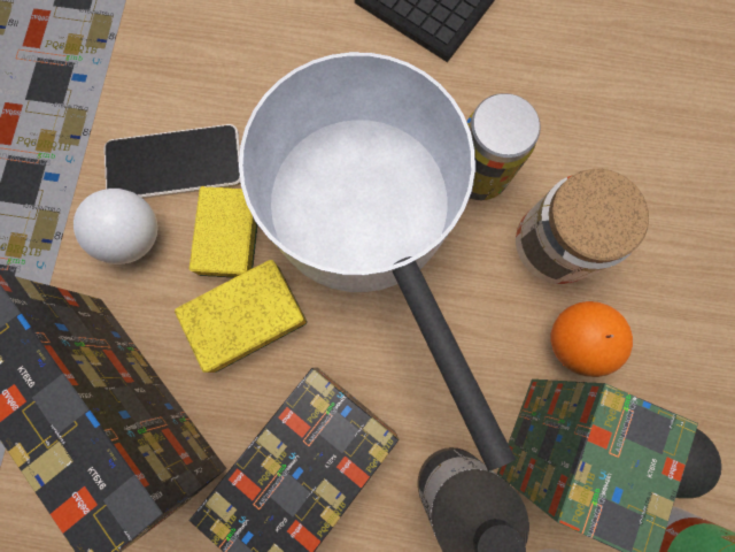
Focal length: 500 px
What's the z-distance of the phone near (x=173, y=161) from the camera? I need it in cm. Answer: 53.8
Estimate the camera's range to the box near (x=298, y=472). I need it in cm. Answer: 42.9
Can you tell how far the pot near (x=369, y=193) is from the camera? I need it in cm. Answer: 53.6
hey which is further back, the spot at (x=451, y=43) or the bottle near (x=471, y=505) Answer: spot at (x=451, y=43)
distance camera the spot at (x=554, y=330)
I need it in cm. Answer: 47.9
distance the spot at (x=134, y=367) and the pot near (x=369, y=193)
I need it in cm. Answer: 28.7
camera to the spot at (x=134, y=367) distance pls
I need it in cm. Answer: 46.9
